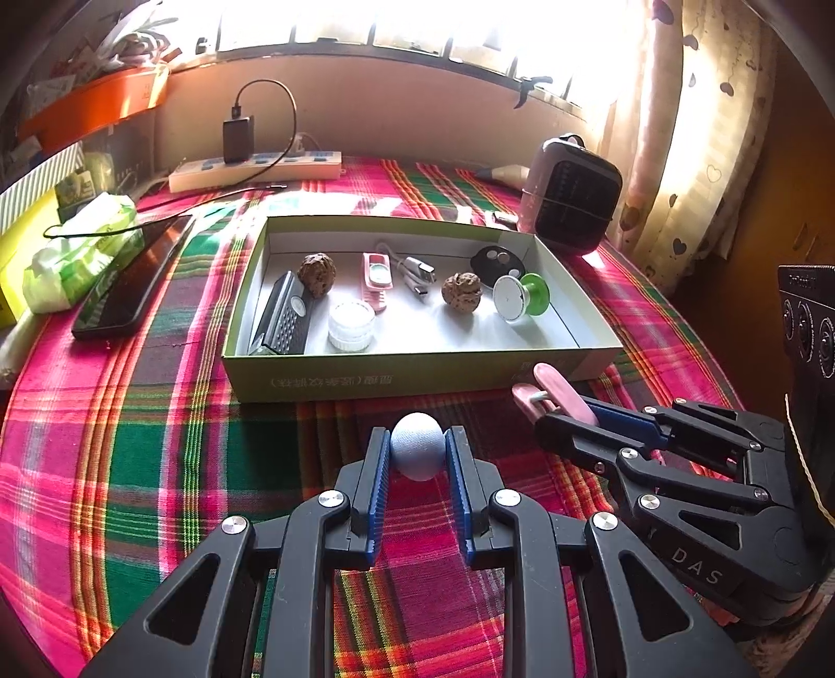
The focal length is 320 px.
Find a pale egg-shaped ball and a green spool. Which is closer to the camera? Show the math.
Pale egg-shaped ball: pixel (417, 453), depth ≈ 10.9 cm
Green spool: pixel (522, 296), depth ≈ 21.3 cm
Compare the depths: 10.9 < 21.3
Closer to the camera: pale egg-shaped ball
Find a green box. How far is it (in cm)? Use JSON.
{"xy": [365, 380], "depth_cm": 15.3}
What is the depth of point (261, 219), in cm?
27.5
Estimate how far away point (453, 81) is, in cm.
42.5
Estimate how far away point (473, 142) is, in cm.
52.5
